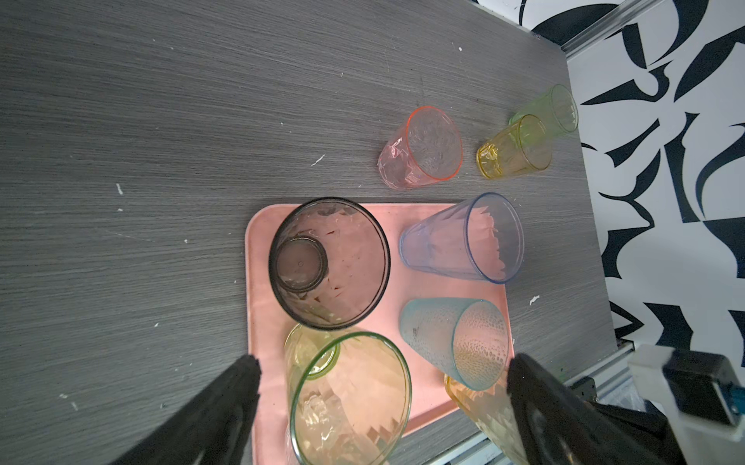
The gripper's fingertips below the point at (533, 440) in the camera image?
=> no
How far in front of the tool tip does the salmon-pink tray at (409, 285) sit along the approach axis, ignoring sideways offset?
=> 22.5 cm
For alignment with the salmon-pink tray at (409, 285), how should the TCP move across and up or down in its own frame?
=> right: 4.2 cm and down: 14.7 cm
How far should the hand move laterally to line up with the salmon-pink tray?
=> right: 4.2 cm
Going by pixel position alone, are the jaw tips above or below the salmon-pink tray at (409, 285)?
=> below
